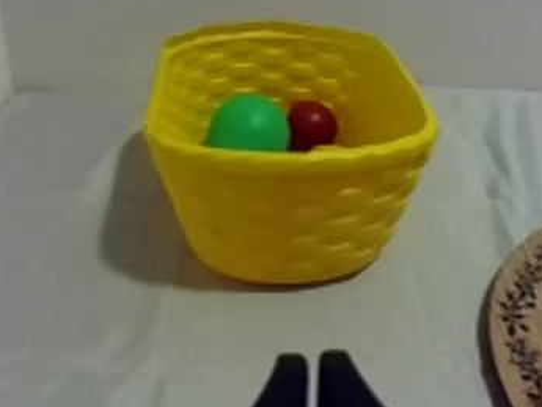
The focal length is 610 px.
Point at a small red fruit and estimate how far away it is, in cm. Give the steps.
Position in the image: (313, 123)
Opposite edges: (290, 127), (337, 124)
Size in the image = √((337 - 290)² + (127 - 124)²) = 47 px
Physical size ≈ 4.2 cm
Depth = focal length · physical size / size in the image = 610 · 4.2 / 47 = 54.5 cm
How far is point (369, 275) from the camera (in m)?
0.439
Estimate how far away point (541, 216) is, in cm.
49.2
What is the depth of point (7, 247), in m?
0.471
